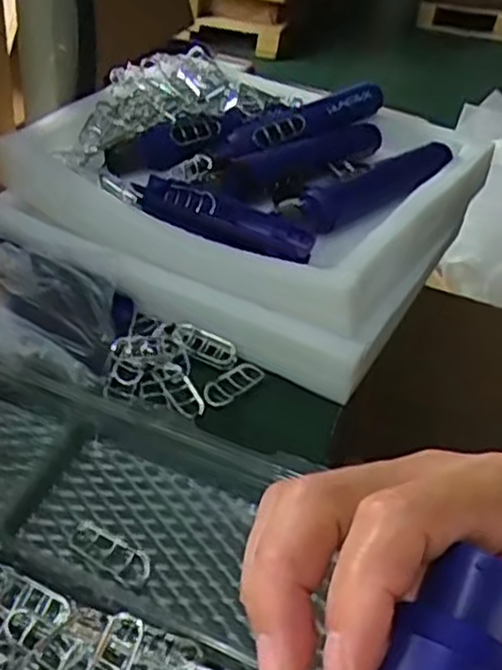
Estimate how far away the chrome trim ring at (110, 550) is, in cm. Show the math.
Opposite edges: (74, 531), (149, 577)
Real span ≈ 5.2 cm
Span in the image = √((149 − 74)² + (577 − 531)²) = 88 px
Focal length ≈ 750 px
Depth = focal length × real span / span in the image = 750 × 5.2 / 88 = 44.3 cm
